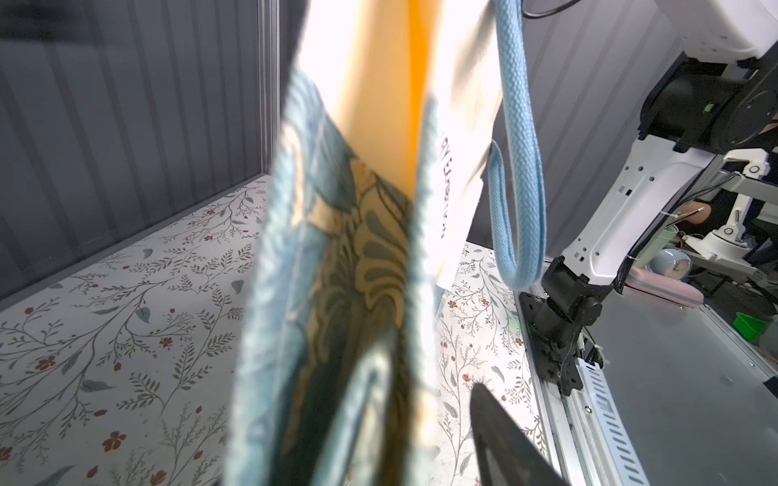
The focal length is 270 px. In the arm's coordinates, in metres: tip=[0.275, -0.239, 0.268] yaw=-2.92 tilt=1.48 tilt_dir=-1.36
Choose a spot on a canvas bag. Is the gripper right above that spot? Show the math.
Canvas bag: pixel (309, 378)
Going straight down, the gripper lands: below the image
Offset right in the image ≈ -0.026 m
Offset up in the image ≈ -0.011 m (measured in the arm's xy plane; from this camera angle, the point appears above the landing spot)
Image right, in the arm's axes = (cos(yaw), sin(yaw)) = (cos(-2.92), sin(-2.92)) = (-0.976, -0.220)
Image up, in the arm's axes = (-sin(yaw), cos(yaw)) = (0.220, -0.976)
Move = offset right * image right + offset up * image up = -0.026 * (-0.976, -0.220) + (-0.011) * (0.220, -0.976) = (0.023, 0.016) m
Goal = tip + move = (0.275, -0.239) + (0.023, 0.016) = (0.298, -0.223) m
Length of the move = sqrt(0.023^2 + 0.016^2) = 0.028 m
Lined up (within 0.02 m)? 0.028 >= 0.02, so no
